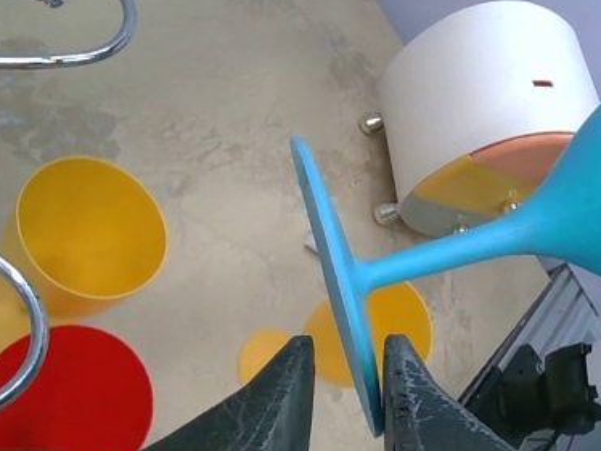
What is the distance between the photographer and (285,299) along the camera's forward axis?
0.62 m

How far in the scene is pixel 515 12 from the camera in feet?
2.06

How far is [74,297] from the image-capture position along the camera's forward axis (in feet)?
1.15

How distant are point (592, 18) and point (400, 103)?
12.12 inches

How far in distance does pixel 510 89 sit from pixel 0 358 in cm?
48.1

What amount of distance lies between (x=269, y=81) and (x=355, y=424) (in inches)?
15.41

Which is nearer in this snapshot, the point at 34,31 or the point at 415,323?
the point at 415,323

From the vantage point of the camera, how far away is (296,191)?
68.8 centimetres

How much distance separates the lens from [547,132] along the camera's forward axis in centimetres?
56.3

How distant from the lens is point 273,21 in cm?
77.5

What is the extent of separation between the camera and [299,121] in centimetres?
73.4

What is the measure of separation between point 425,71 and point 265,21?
21.8cm

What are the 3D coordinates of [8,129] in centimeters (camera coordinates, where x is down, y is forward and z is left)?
(-7.7, 54.0, 23.3)

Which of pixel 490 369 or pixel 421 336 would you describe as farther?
pixel 490 369

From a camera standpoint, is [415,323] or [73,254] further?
[415,323]

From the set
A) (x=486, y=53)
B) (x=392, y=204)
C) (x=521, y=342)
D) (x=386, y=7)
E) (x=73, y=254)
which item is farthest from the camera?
(x=386, y=7)

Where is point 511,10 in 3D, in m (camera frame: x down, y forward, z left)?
(-0.223, 0.627, -0.218)

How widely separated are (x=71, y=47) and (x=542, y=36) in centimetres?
45.7

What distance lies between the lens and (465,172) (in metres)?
0.61

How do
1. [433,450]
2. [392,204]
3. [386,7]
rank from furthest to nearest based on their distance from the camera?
[386,7]
[392,204]
[433,450]

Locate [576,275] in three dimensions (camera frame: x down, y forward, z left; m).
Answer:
(0.078, 0.933, -0.432)

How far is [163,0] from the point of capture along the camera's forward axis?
2.253 ft

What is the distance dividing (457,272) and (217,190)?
1.101 ft
